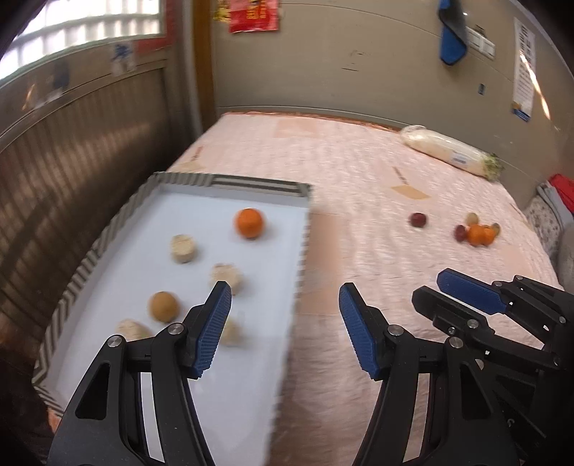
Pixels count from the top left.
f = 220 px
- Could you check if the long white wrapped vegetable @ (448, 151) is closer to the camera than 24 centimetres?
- no
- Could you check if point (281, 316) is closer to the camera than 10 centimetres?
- no
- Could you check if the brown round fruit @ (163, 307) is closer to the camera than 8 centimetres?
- no
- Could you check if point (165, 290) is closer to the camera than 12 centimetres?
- no
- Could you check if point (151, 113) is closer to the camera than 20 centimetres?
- no
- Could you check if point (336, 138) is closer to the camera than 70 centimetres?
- yes
